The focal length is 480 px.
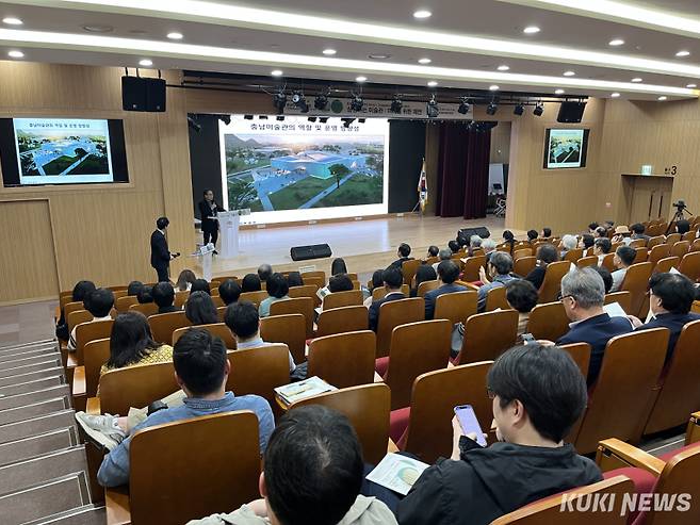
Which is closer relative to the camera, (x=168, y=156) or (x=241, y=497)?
(x=241, y=497)

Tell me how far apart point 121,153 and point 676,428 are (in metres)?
8.90

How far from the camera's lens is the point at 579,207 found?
573 inches

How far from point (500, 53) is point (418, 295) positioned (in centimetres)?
393

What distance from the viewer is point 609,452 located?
185cm

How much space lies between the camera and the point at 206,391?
189cm

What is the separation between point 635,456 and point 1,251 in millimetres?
9505

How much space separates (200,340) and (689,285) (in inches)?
108

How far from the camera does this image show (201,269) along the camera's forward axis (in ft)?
31.5

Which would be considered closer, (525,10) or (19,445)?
(19,445)

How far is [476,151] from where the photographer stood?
16380 mm

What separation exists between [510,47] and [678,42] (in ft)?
6.66

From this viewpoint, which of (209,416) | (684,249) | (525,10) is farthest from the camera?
(684,249)

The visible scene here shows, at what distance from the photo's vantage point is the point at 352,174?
15469 millimetres

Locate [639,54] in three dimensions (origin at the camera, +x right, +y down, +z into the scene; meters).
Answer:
(4.30, -3.08, 7.18)

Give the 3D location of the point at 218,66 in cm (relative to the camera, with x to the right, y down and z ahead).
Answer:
(-200, -298, 736)

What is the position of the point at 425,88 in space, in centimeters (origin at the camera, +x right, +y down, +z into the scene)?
(172, -396, 1103)

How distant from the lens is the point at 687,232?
26.6 feet

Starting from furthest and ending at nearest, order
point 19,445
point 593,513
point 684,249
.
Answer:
point 684,249
point 19,445
point 593,513

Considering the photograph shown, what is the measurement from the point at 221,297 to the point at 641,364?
12.1 ft

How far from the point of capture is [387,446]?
81.5 inches

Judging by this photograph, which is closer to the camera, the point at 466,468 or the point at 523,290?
the point at 466,468

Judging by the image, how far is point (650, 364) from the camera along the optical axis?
8.45 feet
